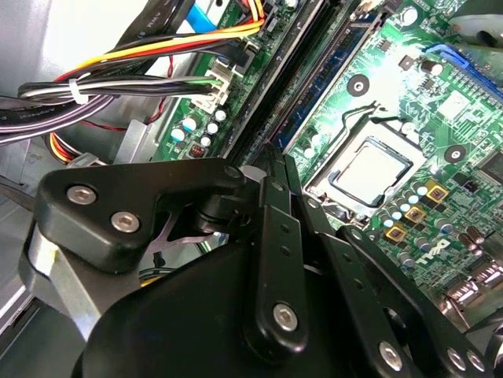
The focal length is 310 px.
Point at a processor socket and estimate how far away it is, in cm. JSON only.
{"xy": [376, 159], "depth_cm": 18.5}
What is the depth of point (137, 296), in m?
0.064
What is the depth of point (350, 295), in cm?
8.1
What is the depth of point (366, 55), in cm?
16.1
